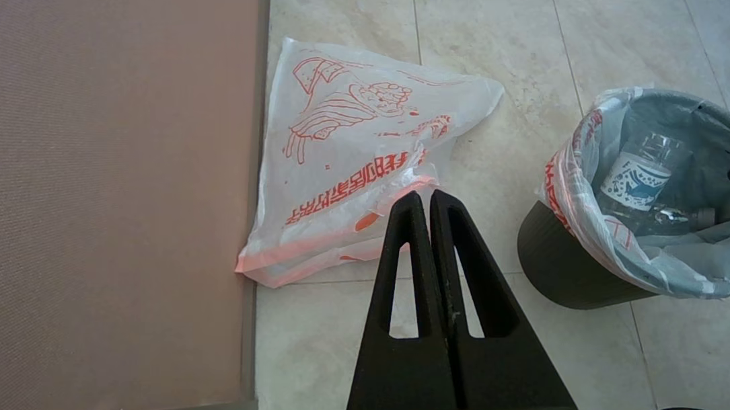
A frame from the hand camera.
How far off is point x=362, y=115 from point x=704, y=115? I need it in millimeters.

425

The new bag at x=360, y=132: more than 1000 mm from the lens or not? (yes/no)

no

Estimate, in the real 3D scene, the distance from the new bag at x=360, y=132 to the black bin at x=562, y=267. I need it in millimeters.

322

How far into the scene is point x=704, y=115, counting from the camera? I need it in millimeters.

512

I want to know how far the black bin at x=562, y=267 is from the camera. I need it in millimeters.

572

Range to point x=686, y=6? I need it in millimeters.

997

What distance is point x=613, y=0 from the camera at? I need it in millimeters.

996

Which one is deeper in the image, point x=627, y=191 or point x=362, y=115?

point x=362, y=115

